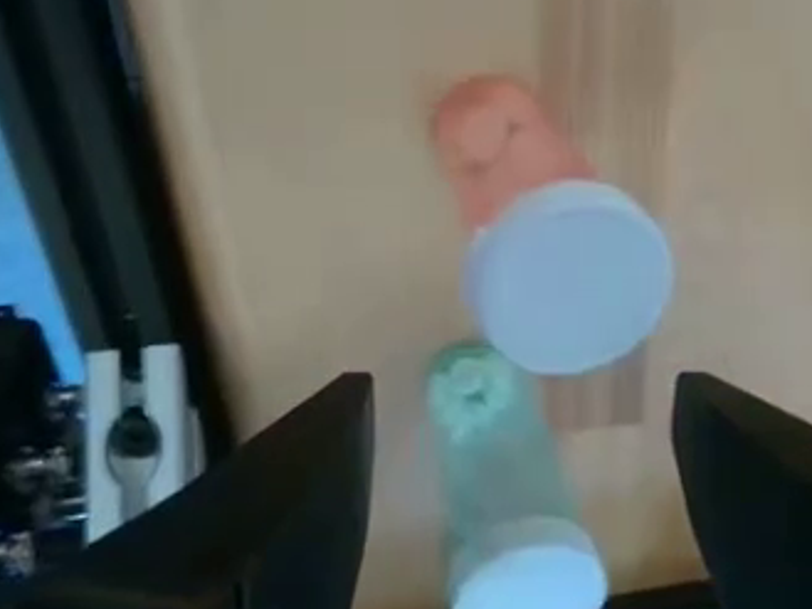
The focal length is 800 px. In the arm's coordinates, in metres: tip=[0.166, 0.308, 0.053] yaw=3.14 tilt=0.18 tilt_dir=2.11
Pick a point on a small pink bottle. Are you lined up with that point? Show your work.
Small pink bottle: at (571, 255)
Where the gripper would land: (483, 211)
Offset right in the picture ~ 0.004 m
Offset up in the picture ~ 0.023 m (measured in the arm's xy plane; from this camera angle, the point appears below the landing spot)
Picture right, in the arm's axes = (cos(yaw), sin(yaw)) = (cos(3.14), sin(3.14)) = (-1.000, 0.002)
Picture up, in the arm's axes = (-sin(yaw), cos(yaw)) = (-0.002, -1.000)
Move = offset right * picture right + offset up * picture up = 0.004 * (-1.000, 0.002) + 0.023 * (-0.002, -1.000) = (-0.004, -0.023) m
New position = tip + move = (0.166, 0.308) + (-0.004, -0.023) = (0.162, 0.285) m
Length of the move = sqrt((-0.004)**2 + (-0.023)**2) = 0.023 m
Lined up (within 0.02 m)? 0.023 >= 0.02, so no
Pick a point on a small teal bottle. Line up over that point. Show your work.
Small teal bottle: at (526, 575)
Where the gripper would land: (483, 211)
Offset right in the picture ~ 0.001 m
Offset up in the picture ~ -0.034 m
Picture right, in the arm's axes = (cos(yaw), sin(yaw)) = (cos(3.14), sin(3.14)) = (-1.000, 0.002)
Picture up, in the arm's axes = (-sin(yaw), cos(yaw)) = (-0.002, -1.000)
Move = offset right * picture right + offset up * picture up = 0.001 * (-1.000, 0.002) + (-0.034) * (-0.002, -1.000) = (-0.001, 0.034) m
New position = tip + move = (0.166, 0.308) + (-0.001, 0.034) = (0.165, 0.342) m
Length of the move = sqrt((-0.001)**2 + 0.034**2) = 0.034 m
Lined up already (within 0.02 m)? 0.034 >= 0.02, so no
